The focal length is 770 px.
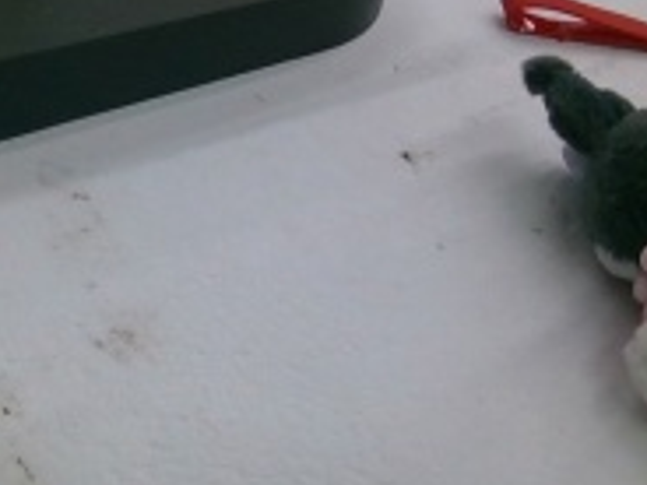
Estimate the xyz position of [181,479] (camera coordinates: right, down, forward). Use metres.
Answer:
(-0.032, 0.054, 0.170)

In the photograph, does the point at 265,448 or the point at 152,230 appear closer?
the point at 265,448

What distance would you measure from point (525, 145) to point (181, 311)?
15.8 centimetres

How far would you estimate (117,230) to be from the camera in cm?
22.0

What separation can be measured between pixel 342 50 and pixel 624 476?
0.641ft

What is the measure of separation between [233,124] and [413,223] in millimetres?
72

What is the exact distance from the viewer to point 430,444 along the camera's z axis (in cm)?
19.3

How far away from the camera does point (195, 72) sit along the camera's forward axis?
0.899ft

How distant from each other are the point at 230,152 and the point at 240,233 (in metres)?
0.039

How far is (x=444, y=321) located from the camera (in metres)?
0.223

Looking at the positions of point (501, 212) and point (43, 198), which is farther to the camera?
point (501, 212)

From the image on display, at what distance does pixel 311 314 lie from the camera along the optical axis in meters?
0.214

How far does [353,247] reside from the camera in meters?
0.237

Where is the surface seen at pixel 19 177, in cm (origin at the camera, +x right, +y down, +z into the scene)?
(-9.4, -2.0, 22.6)

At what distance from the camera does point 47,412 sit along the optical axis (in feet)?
0.568

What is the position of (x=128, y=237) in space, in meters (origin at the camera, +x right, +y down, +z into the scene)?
(-0.057, -0.002, 0.219)

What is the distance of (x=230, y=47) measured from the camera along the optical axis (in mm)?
277

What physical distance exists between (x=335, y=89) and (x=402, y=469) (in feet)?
0.528

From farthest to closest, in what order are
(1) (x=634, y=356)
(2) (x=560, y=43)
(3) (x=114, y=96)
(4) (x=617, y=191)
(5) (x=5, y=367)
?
(2) (x=560, y=43), (3) (x=114, y=96), (4) (x=617, y=191), (1) (x=634, y=356), (5) (x=5, y=367)

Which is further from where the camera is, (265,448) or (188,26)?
(188,26)

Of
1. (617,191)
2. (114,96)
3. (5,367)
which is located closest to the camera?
(5,367)

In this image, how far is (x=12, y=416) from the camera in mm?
171

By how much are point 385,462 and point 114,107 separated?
0.497 feet
